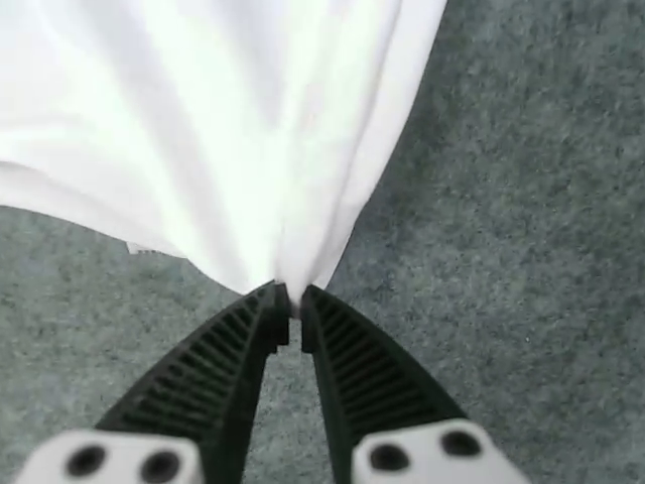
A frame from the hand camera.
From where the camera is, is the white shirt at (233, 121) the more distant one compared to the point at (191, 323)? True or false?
false

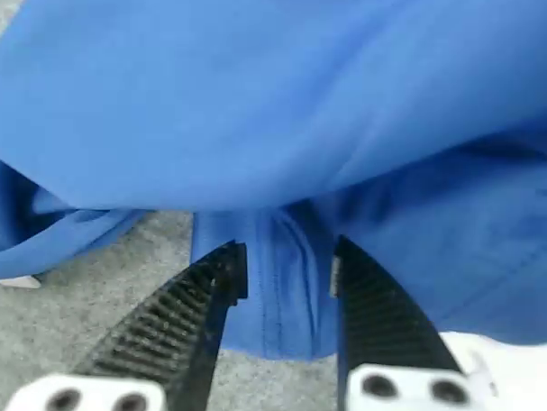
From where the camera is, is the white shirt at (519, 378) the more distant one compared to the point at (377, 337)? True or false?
true

